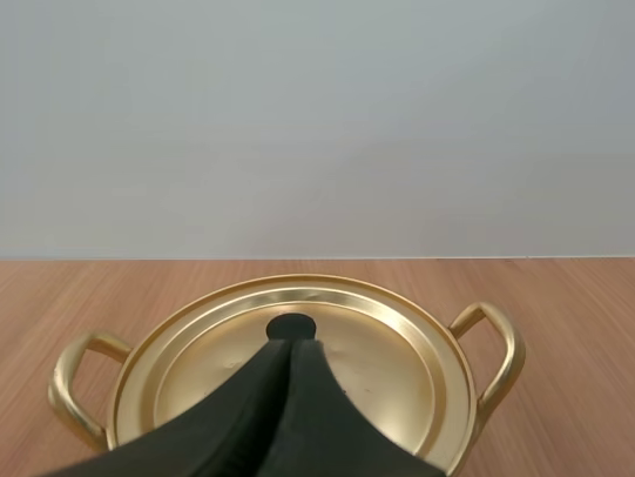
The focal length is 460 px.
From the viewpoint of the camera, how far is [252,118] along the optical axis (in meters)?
0.384

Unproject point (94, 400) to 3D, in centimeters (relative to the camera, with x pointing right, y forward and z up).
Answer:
(-14.2, 29.7, -10.3)

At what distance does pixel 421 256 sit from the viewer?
455 mm

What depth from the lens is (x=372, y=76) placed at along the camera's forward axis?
36.7 centimetres

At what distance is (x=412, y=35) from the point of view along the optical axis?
13.81 inches

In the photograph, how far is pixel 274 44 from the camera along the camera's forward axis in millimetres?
354

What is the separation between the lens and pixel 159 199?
0.421m

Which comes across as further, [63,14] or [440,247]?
[440,247]

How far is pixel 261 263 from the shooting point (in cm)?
44.1

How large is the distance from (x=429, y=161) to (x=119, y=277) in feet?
0.979

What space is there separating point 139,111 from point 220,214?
110mm

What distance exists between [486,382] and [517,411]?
28 millimetres

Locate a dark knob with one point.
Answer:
[291, 326]

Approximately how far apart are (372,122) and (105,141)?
226mm

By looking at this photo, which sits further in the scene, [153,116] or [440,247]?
[440,247]

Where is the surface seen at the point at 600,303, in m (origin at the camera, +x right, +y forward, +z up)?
(0.244, 0.377, -0.056)

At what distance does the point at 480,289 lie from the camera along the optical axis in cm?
39.6

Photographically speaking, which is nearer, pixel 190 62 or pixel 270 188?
pixel 190 62
